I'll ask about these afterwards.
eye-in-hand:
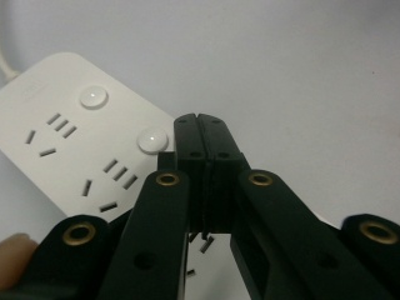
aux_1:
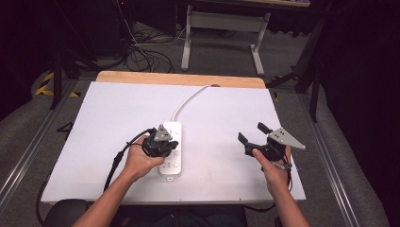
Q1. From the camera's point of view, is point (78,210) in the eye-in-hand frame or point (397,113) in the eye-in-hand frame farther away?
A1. Point (397,113) in the eye-in-hand frame.

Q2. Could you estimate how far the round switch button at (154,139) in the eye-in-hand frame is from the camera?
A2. Around 131 mm.

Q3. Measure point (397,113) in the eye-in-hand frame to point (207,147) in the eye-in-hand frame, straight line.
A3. Around 174 mm.

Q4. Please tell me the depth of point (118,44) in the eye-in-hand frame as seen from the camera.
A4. Around 205 mm.

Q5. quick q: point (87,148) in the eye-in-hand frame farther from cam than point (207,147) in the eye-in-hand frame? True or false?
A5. True.

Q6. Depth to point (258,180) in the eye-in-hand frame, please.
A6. Around 82 mm.

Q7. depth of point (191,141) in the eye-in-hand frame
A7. Around 96 mm.

